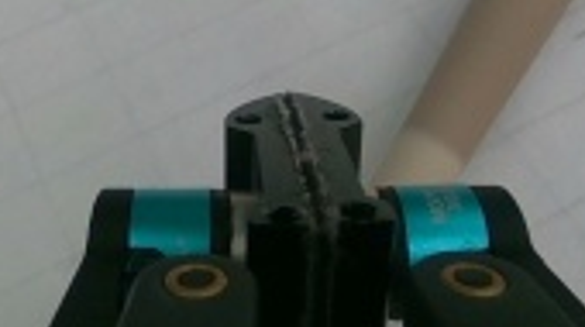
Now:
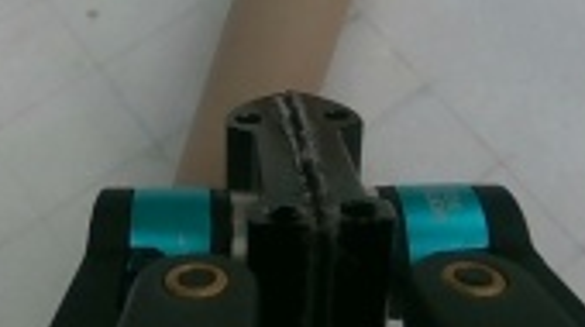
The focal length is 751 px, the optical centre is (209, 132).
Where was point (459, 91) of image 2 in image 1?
out of view
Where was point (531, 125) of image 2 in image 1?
out of view
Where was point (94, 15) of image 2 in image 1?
out of view
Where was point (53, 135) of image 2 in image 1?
[373, 55]
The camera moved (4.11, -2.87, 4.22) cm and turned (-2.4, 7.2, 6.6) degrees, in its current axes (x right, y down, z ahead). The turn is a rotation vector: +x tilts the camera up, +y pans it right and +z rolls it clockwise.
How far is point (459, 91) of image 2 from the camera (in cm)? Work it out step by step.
In image 1: out of view, so can't triangulate
Depth ≈ 13.9 cm
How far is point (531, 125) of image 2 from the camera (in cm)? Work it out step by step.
In image 1: out of view, so can't triangulate
Depth ≈ 13.6 cm
